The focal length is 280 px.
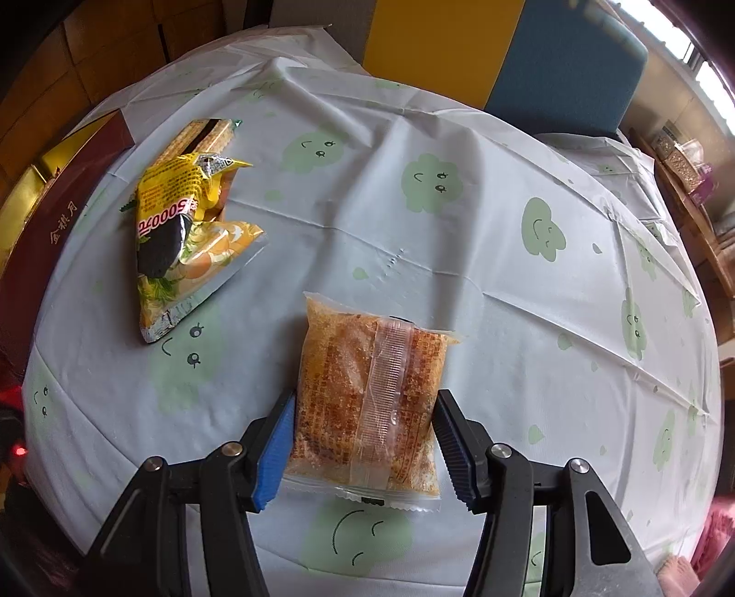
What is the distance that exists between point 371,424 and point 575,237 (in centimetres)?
22.4

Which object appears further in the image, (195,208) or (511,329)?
(511,329)

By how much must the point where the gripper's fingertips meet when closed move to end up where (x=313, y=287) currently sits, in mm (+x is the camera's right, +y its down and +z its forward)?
(-28, -53, 14)

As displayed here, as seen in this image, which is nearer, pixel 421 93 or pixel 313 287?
pixel 313 287

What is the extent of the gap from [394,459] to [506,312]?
105 millimetres

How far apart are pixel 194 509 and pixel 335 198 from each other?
192 mm

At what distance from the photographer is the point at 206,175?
4.74 inches

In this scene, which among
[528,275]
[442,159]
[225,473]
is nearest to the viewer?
[225,473]

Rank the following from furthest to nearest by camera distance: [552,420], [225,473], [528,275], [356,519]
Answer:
[528,275]
[552,420]
[356,519]
[225,473]

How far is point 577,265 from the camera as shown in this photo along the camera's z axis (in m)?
0.17

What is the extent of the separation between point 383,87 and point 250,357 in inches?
11.88

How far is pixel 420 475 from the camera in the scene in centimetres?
10.1

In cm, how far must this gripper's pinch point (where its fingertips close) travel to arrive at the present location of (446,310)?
6.1

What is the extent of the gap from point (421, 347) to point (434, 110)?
0.25m

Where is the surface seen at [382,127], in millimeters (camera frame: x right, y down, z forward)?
(15, -164, 198)

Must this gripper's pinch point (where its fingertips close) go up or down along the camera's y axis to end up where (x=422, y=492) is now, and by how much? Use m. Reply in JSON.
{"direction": "down", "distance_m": 0.036}

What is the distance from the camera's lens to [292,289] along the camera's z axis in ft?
0.46

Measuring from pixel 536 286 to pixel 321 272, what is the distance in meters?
0.14

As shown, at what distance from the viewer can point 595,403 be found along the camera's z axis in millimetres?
136

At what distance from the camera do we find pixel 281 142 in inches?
7.21

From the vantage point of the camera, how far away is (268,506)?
10.1cm

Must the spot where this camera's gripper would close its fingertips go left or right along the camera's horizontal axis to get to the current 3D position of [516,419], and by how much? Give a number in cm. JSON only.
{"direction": "right", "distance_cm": 8.0}

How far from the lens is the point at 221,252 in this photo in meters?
0.12

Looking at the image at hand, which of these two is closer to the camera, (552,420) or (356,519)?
(356,519)

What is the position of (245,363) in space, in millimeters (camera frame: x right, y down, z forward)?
(-57, 21, 125)

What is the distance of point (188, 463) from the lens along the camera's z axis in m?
0.07

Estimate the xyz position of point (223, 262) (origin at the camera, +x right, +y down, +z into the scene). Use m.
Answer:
(-0.068, -0.028, 0.120)
